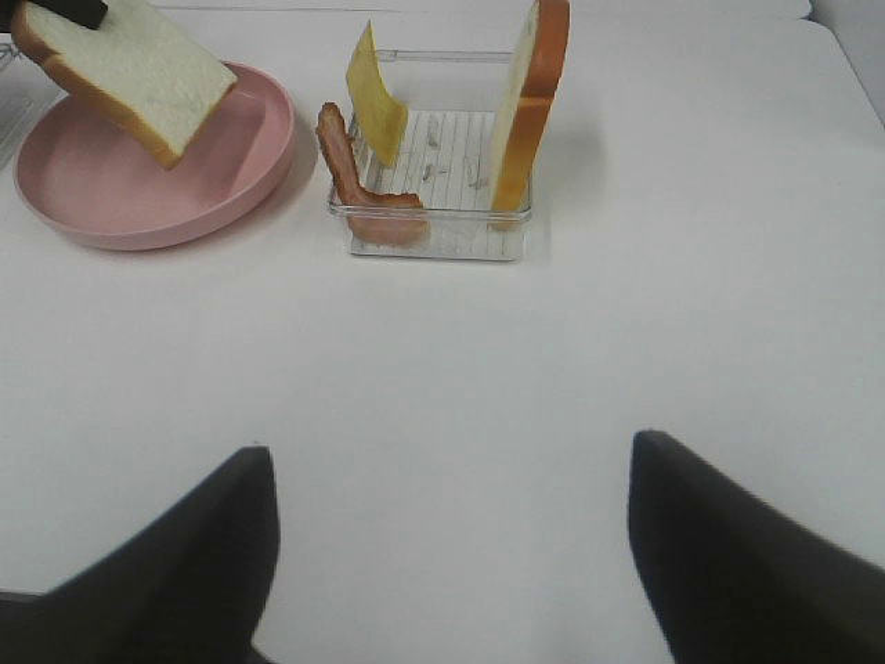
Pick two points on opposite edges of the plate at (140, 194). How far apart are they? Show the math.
Actual size ~ 19.4 cm
Edge pixels: (20, 193), (294, 135)
Size in the image = sqrt((294 - 20)**2 + (193 - 135)**2) = 280 px
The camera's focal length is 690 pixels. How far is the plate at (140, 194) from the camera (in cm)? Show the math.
Depth = focal length * actual size / size in the image = 690 * 19.4 / 280 = 47.8 cm
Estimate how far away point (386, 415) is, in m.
0.399
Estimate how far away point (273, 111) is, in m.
0.560
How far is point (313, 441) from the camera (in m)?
0.390
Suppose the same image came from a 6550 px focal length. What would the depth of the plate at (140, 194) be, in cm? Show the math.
Depth = focal length * actual size / size in the image = 6550 * 19.4 / 280 = 453.8 cm
